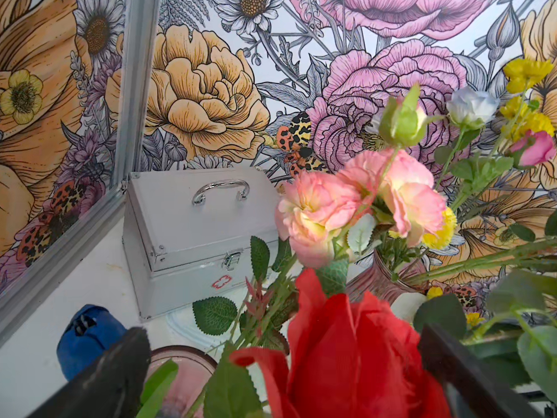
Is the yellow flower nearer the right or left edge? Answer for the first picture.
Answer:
left
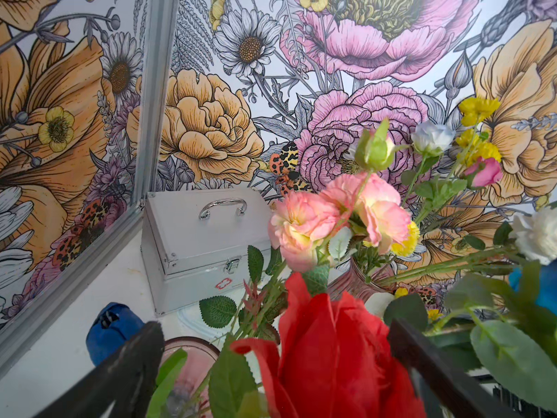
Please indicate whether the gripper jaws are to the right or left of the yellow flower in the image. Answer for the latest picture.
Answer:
right
